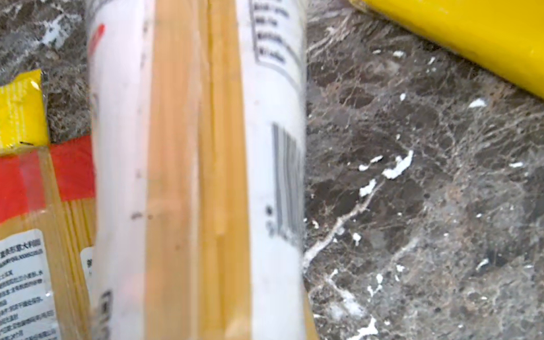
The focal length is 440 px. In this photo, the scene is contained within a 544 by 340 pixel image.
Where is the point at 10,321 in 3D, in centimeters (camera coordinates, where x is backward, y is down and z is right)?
(-20.6, 7.3, -13.5)

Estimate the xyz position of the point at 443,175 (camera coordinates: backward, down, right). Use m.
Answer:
(-0.269, 0.005, 0.094)

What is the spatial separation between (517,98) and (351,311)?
152mm

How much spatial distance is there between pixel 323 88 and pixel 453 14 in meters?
0.08

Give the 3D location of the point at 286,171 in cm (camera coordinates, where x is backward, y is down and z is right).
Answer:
(-7.9, 0.1, 0.2)

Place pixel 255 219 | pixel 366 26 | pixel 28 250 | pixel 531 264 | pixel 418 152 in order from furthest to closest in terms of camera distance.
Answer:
pixel 366 26 > pixel 418 152 > pixel 531 264 > pixel 28 250 > pixel 255 219

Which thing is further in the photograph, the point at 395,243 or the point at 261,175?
the point at 395,243

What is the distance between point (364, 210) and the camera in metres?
0.26

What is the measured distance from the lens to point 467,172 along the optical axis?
269 mm

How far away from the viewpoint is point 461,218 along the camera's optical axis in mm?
258

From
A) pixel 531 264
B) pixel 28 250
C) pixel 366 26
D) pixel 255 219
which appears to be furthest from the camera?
pixel 366 26

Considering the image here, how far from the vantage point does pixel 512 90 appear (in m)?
0.29

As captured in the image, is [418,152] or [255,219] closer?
[255,219]

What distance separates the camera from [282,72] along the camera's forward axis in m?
0.09

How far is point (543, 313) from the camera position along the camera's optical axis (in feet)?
0.77

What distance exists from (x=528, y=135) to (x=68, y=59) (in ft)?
0.99

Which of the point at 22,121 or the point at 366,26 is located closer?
the point at 22,121

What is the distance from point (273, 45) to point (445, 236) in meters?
0.19

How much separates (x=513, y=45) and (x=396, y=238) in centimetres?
11.4

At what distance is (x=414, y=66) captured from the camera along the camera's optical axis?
29.9 cm

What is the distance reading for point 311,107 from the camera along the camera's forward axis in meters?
0.29

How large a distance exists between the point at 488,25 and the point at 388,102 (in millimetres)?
61

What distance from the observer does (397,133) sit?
0.923 feet
